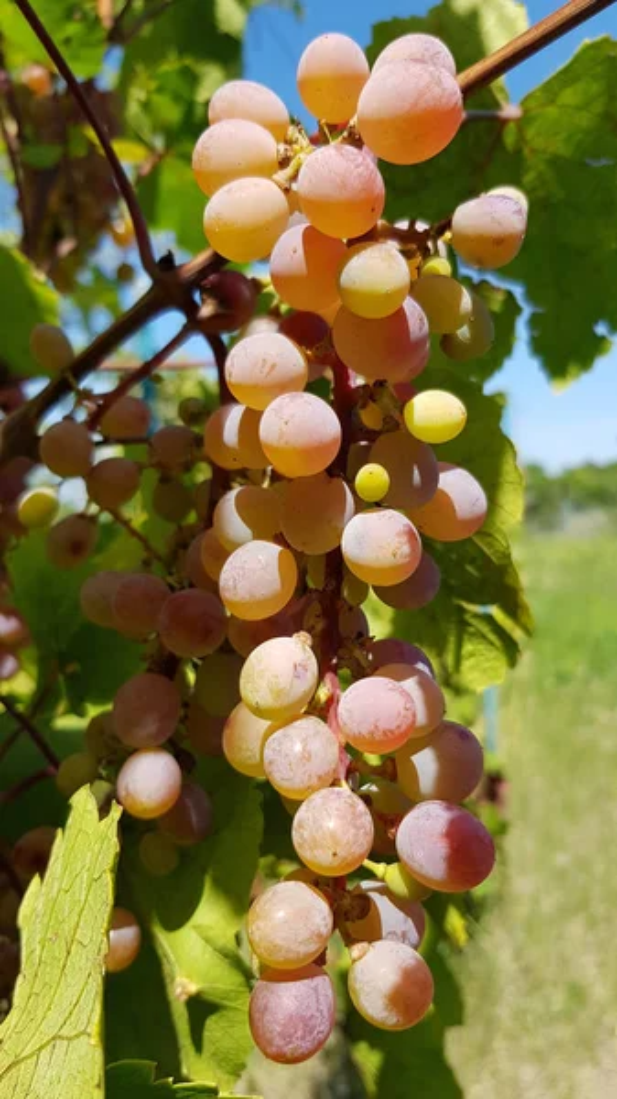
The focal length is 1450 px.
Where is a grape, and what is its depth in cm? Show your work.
Pixel: (409, 112)
Edges: (365, 141), (454, 79)
Size in the image = sqrt((454 - 365)^2 + (141 - 79)^2) = 108 px
Real size: about 1.7 cm
Depth = focal length * real size / size in the image = 1450 * 1.7 / 108 = 22.8 cm
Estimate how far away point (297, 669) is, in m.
0.23
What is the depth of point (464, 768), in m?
0.23
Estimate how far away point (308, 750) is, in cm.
22.5
